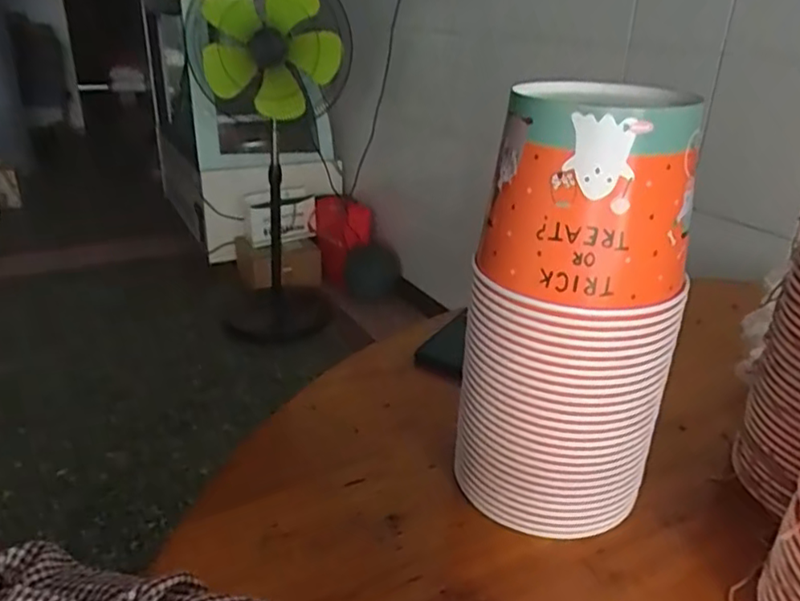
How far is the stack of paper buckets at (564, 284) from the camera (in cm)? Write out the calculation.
Edge pixels: (605, 82), (549, 537)
Actual size ≈ 36.1 cm
Apparent size = √((605 − 549)² + (537 − 82)²) = 458 px
Focal length ≈ 630 px
Distance = focal length × actual size / apparent size = 630 × 36.1 / 458 = 49.7 cm
